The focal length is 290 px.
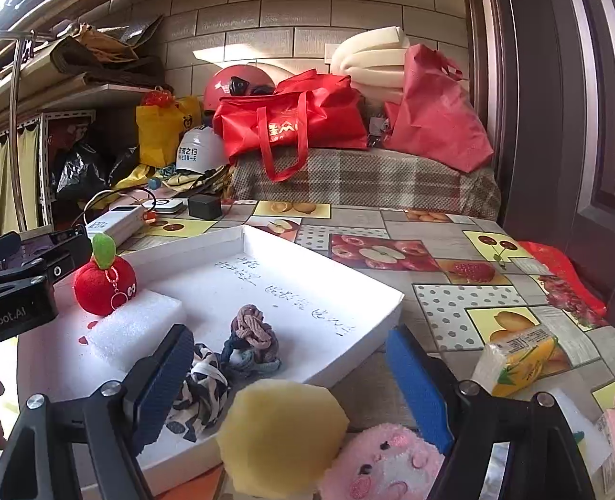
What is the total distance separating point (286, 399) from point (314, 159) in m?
0.683

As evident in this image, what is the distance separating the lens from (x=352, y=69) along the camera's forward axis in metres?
0.714

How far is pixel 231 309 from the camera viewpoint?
28.6cm

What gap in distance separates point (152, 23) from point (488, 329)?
1.427 meters

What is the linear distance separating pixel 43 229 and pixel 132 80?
2.603 feet

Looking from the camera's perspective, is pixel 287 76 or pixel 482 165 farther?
pixel 287 76

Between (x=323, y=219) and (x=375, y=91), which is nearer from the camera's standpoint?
(x=323, y=219)

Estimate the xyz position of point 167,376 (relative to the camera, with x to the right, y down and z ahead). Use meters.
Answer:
(-0.045, 0.041, 0.081)

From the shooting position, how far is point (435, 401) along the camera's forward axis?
0.070 meters

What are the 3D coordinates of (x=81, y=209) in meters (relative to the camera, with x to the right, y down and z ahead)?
(-0.937, -0.172, 0.955)

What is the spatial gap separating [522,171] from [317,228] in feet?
1.991

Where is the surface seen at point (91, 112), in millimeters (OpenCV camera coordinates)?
(-897, -584, 886)

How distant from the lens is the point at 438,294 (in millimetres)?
333

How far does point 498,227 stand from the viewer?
1.839ft

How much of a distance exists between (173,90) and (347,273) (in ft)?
3.798

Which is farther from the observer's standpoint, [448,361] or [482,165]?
[482,165]

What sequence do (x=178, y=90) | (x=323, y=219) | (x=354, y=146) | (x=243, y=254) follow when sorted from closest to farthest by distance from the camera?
(x=243, y=254), (x=323, y=219), (x=354, y=146), (x=178, y=90)

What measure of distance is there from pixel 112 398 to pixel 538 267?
1.874 ft

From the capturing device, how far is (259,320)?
0.218m

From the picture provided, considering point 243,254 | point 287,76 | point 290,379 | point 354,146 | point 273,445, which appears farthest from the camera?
point 287,76

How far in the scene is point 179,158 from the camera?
867 millimetres

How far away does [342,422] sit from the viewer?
13.7 centimetres

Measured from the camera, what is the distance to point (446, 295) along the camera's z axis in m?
0.330
